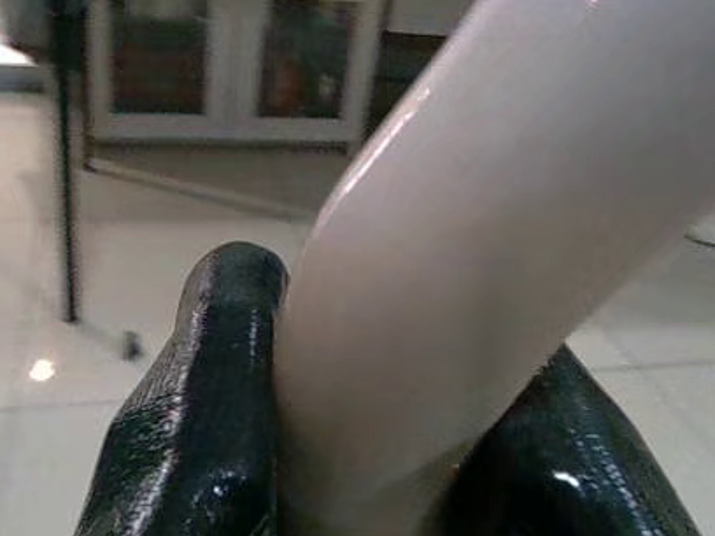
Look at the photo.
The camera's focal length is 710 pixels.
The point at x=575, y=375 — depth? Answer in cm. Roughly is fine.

6 centimeters or so.

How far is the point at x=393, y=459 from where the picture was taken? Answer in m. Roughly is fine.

I'd say 0.06 meters.

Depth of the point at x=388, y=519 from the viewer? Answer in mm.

It's 70 millimeters away.

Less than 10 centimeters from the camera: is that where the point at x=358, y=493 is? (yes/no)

yes

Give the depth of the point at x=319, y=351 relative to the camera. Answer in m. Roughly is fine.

Depth: 0.06 meters.

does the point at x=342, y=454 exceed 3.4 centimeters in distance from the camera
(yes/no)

yes

